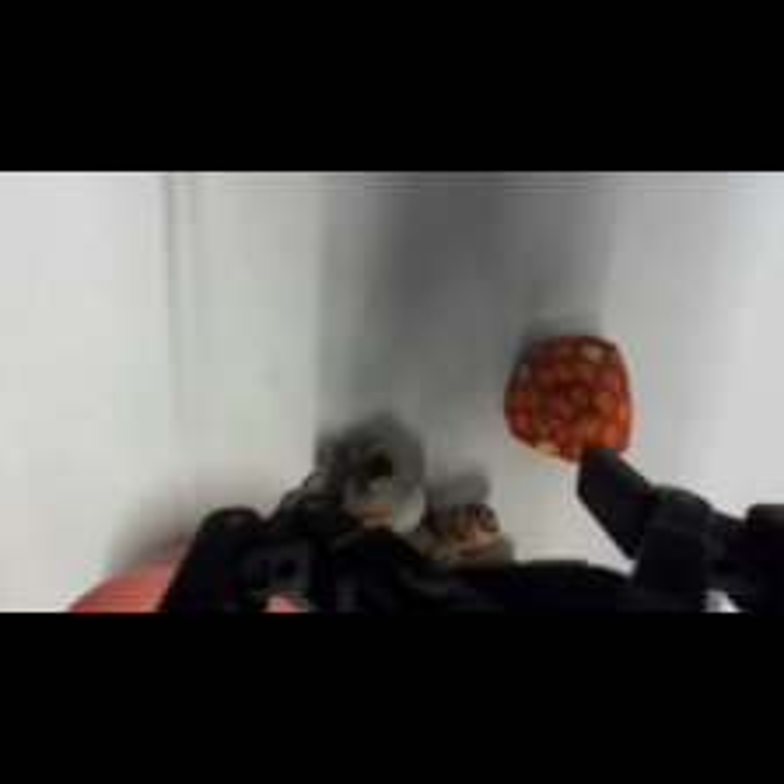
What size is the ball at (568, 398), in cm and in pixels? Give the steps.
Real span ≈ 6.7 cm
Opposite edges: (568, 337), (568, 460)
Span in pixels = 460 - 337 = 123 px
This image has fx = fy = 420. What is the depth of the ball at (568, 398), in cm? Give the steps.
Depth = focal length * real span / span in pixels = 420 * 6.7 / 123 = 22.9 cm
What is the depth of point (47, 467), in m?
0.276
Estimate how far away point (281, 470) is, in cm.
27.5
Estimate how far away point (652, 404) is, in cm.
26.4
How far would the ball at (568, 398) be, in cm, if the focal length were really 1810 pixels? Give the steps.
Depth = focal length * real span / span in pixels = 1810 * 6.7 / 123 = 98.6 cm
